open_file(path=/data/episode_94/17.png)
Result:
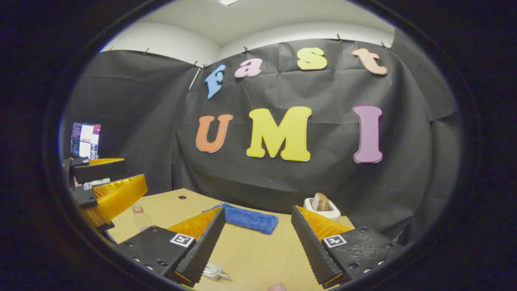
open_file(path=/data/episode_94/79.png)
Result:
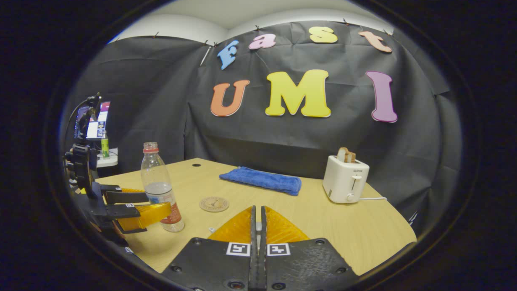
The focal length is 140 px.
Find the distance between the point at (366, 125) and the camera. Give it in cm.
44.5
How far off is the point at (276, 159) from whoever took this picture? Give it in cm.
68.8
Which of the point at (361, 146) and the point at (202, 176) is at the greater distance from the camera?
point at (202, 176)
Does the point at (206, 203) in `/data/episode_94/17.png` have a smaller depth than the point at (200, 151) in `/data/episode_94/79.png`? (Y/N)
Y
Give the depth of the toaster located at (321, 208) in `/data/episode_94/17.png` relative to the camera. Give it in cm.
41.0
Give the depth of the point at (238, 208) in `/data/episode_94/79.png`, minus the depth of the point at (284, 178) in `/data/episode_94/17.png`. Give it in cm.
-25.1
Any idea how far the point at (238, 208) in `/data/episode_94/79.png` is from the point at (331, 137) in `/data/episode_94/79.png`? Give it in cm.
50.0
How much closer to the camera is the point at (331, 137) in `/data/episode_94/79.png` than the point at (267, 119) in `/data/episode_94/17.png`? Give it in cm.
15.7
